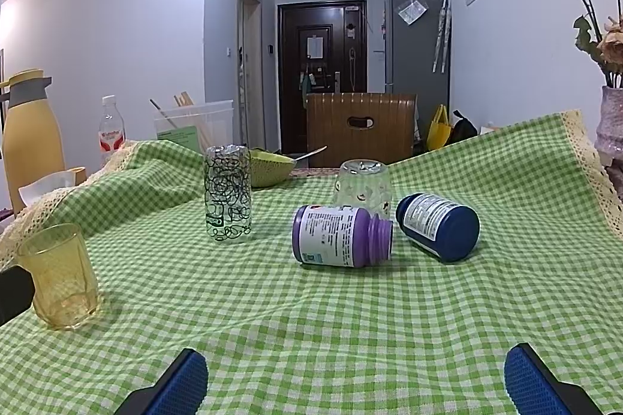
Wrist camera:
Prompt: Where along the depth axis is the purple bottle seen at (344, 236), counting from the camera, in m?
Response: I'd estimate 0.360 m.

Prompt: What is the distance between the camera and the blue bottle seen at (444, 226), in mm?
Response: Estimated at 377 mm.

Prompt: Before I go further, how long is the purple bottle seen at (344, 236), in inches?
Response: About 3.9 in, I think.

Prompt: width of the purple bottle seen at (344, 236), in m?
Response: Probably around 0.061 m.

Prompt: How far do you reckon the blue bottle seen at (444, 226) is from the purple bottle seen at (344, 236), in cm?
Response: About 10.5 cm apart.

